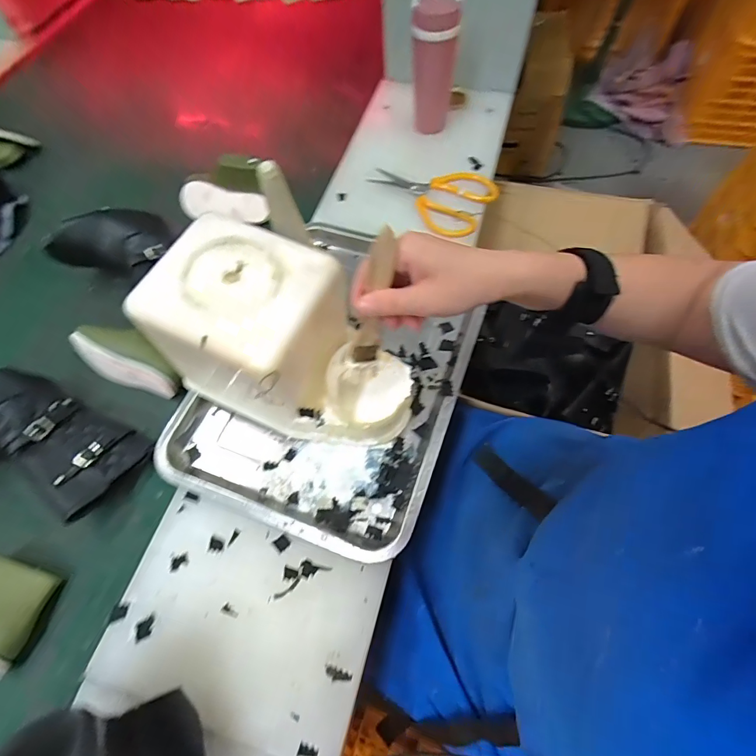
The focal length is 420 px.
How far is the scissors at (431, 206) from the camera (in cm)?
63.9
